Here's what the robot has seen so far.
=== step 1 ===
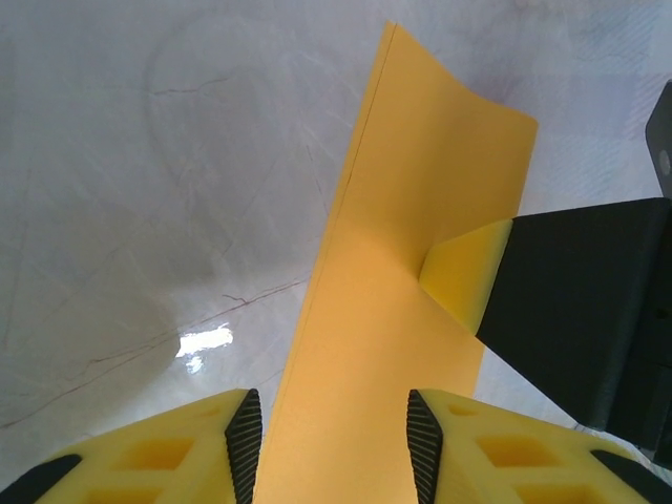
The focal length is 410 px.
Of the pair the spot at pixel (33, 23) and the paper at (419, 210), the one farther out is the paper at (419, 210).
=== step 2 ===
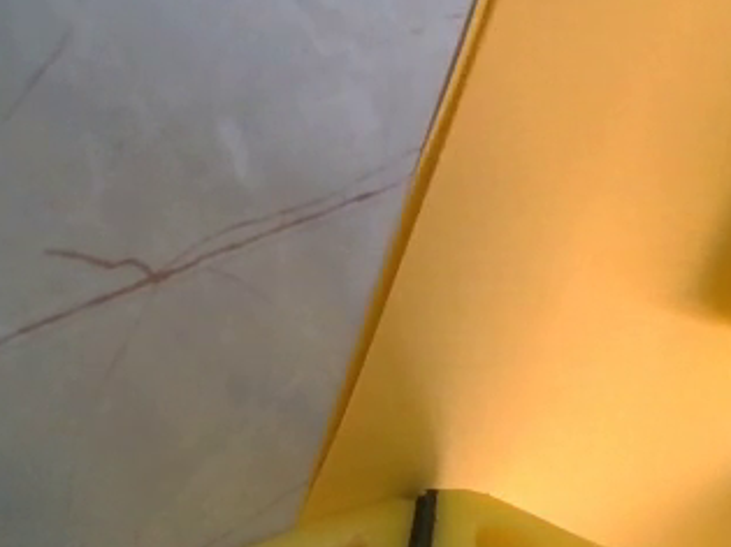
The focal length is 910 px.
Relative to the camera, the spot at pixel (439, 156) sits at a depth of 7 cm.
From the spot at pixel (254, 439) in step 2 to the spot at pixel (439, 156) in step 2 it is 3 cm.
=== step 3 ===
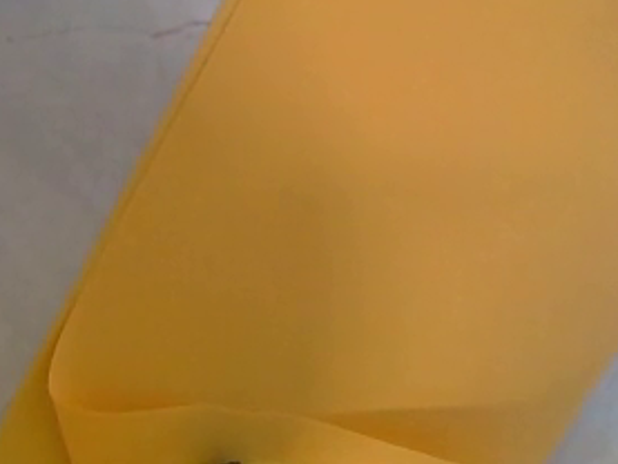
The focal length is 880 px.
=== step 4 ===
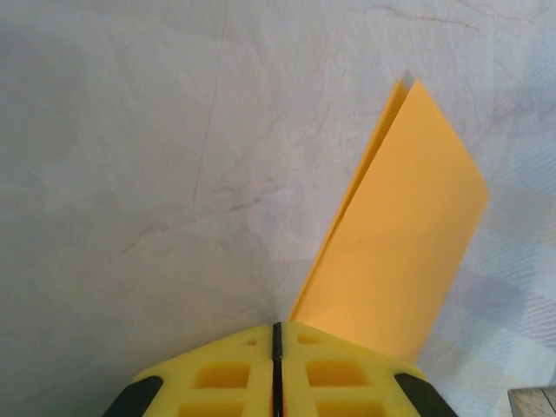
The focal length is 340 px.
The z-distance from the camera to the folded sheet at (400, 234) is 12 cm.
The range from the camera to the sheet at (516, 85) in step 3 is 10 cm.
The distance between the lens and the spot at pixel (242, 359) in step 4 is 7 cm.
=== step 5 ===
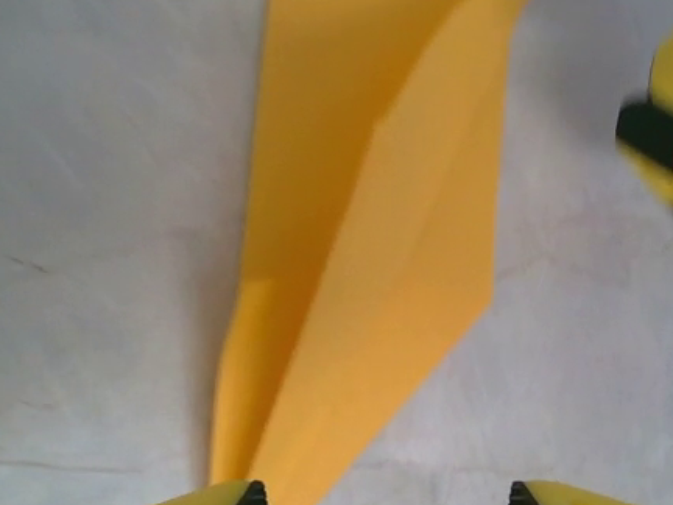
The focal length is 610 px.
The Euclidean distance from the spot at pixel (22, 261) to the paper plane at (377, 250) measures 9 cm.
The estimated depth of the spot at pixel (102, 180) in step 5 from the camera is 14 cm.
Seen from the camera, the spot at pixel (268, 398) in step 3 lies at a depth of 9 cm.
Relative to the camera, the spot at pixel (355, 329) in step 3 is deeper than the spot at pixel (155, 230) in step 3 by 3 cm.
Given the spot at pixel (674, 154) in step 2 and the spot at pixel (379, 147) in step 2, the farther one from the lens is the spot at pixel (674, 154) in step 2.
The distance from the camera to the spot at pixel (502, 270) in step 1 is 12 cm.
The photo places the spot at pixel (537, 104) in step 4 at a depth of 18 cm.
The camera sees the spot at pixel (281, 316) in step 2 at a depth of 7 cm.
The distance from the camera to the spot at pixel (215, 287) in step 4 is 8 cm.
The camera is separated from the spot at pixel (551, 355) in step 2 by 10 cm.
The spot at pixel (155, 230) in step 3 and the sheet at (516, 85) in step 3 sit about 5 cm from each other.
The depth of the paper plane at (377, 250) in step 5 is 18 cm.
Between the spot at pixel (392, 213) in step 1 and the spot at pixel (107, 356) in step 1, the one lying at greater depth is the spot at pixel (392, 213) in step 1.
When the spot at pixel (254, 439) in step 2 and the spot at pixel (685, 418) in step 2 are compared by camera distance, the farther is the spot at pixel (685, 418) in step 2.
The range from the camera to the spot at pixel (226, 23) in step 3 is 7 cm.
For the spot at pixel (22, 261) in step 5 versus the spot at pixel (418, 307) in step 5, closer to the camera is the spot at pixel (22, 261) in step 5.
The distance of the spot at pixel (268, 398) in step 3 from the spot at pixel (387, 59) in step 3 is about 4 cm.
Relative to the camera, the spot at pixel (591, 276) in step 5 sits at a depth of 25 cm.
